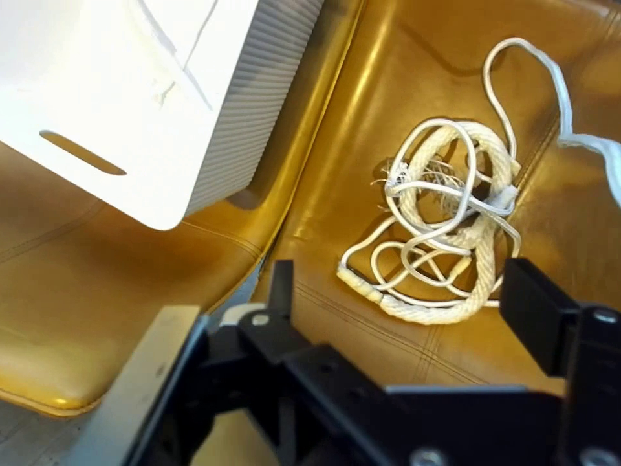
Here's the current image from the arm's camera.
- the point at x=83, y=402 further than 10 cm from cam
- yes
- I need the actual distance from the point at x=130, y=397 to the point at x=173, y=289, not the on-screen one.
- Around 38.0 cm, point to point.
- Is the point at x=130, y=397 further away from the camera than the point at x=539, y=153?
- no
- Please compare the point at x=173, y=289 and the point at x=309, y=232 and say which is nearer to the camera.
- That's the point at x=173, y=289.
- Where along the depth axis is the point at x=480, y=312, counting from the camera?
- Estimated at 53.0 cm.
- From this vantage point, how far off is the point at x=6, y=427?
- It's about 51.6 cm away.
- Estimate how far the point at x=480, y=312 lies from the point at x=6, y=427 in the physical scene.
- They're about 53.2 cm apart.
